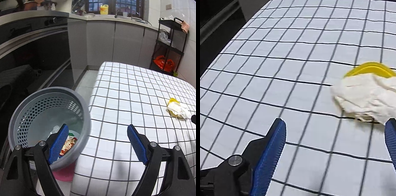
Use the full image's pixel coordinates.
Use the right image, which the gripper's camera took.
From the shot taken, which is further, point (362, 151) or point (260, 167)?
point (362, 151)

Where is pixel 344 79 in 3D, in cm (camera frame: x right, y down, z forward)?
(5.7, -2.3, 23.2)

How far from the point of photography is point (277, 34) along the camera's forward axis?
1.243 ft

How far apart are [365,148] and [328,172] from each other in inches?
1.87

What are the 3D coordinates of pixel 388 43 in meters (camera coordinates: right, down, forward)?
(0.150, -0.091, 0.291)

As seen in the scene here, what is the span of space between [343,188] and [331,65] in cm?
17.9

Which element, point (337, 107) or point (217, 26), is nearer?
point (337, 107)

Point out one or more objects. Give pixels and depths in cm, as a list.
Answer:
- flat yellow plastic lid [370,70]: 23.7 cm

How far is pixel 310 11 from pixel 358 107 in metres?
0.298

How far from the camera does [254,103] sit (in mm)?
273

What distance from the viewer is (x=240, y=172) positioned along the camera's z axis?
7.7cm

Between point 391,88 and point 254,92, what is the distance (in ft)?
0.626

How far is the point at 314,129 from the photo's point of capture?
0.225m

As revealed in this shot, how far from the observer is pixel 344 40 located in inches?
12.57

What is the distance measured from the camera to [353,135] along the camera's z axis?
0.208m

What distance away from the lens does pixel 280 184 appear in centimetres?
19.1

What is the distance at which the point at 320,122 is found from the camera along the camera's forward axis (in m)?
0.229

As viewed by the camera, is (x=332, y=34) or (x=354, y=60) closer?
(x=354, y=60)
